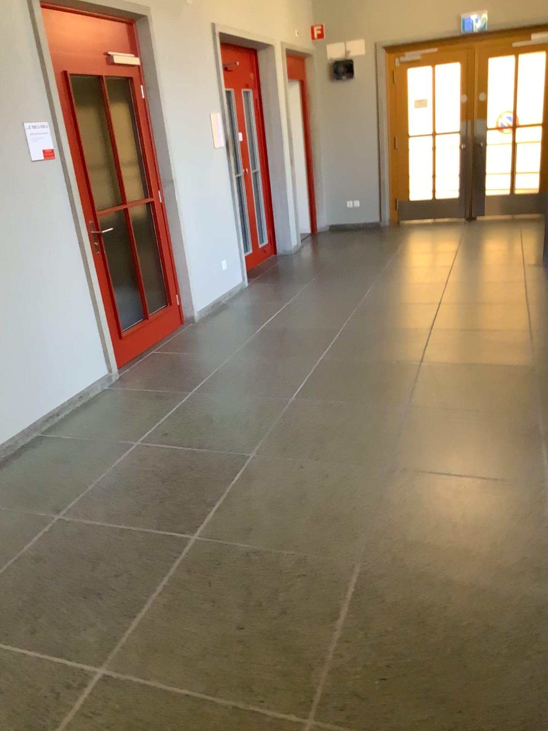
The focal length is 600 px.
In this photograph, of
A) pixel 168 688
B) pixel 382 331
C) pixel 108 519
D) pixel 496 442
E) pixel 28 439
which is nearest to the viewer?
pixel 168 688

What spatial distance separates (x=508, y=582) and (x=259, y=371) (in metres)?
2.32

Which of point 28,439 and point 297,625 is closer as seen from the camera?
point 297,625

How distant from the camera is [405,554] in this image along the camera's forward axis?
2277mm

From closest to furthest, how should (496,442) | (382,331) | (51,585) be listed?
1. (51,585)
2. (496,442)
3. (382,331)

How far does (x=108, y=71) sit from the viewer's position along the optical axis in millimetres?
4266

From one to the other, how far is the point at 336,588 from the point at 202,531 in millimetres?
659

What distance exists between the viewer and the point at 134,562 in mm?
2381

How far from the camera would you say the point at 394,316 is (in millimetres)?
4969

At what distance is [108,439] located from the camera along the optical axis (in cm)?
340

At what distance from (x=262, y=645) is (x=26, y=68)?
3.26 m

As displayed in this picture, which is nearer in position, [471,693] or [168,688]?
[471,693]

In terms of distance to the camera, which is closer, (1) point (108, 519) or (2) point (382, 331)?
(1) point (108, 519)

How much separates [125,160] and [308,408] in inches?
96.7

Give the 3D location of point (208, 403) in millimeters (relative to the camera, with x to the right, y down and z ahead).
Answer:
(-398, 279, 3736)

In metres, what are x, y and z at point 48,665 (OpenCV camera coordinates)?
(-0.72, 0.99, 1.95)

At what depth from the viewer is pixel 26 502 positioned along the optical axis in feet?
9.41

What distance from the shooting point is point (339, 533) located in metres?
2.43

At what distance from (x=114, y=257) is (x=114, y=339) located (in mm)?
615

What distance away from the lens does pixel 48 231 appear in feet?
12.0

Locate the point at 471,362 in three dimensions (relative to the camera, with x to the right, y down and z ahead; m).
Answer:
(1.28, 0.03, 3.91)

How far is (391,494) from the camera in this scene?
2.64m

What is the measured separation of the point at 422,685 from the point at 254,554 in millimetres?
820
